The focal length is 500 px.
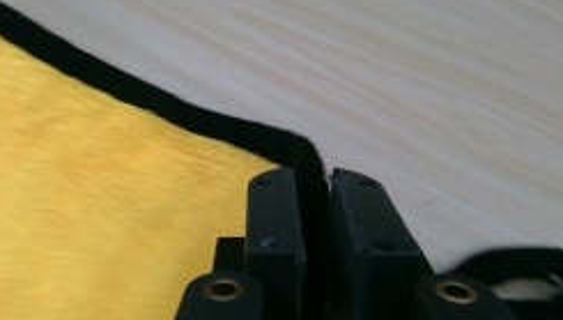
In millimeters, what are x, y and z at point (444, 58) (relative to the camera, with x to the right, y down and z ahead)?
(60, -37, 187)

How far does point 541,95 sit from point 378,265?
13.3 cm

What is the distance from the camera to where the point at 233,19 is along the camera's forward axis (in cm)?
19.6

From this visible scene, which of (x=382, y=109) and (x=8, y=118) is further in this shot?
(x=382, y=109)

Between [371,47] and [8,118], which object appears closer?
[8,118]

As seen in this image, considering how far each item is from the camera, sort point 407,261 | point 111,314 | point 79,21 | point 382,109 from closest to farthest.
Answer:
point 407,261, point 111,314, point 382,109, point 79,21

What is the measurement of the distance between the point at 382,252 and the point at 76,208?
0.10 m

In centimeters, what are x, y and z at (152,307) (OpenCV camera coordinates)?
(-3.0, 3.4, 11.4)

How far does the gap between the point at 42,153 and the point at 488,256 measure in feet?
0.44

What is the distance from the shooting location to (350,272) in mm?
83

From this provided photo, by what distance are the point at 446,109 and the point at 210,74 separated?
0.08 metres

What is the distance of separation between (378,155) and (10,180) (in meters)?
0.11

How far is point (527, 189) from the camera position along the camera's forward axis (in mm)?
157

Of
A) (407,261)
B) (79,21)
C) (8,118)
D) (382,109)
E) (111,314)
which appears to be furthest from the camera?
(79,21)

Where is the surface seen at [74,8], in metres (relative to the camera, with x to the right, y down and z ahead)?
(-0.083, -0.061, 0.197)

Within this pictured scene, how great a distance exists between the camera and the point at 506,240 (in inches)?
5.82

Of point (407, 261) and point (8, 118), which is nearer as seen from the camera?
point (407, 261)

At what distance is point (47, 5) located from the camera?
0.648ft

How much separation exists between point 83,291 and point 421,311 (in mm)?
96

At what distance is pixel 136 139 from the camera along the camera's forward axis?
0.507ft

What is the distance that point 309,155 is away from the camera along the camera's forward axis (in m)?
0.16

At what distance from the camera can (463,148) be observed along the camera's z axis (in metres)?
0.17

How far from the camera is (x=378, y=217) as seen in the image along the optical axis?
87 mm
